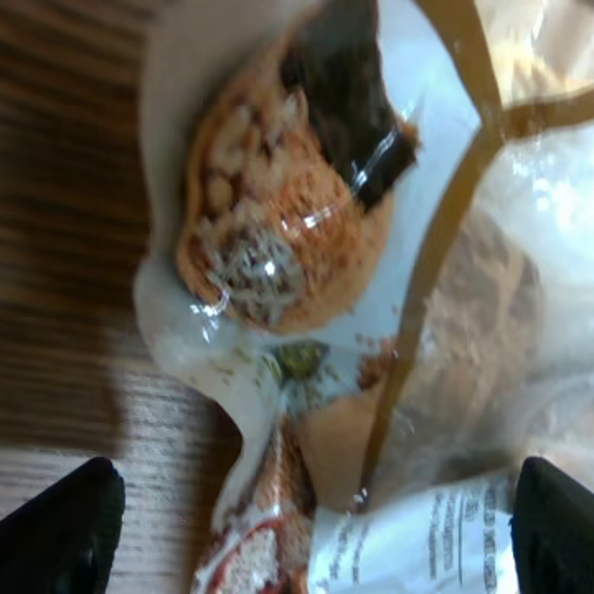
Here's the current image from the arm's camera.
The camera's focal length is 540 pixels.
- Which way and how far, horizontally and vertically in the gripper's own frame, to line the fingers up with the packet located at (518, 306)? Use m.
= right by 0.037, up by 0.030
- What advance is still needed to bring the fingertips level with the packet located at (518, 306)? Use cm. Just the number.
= 1.2
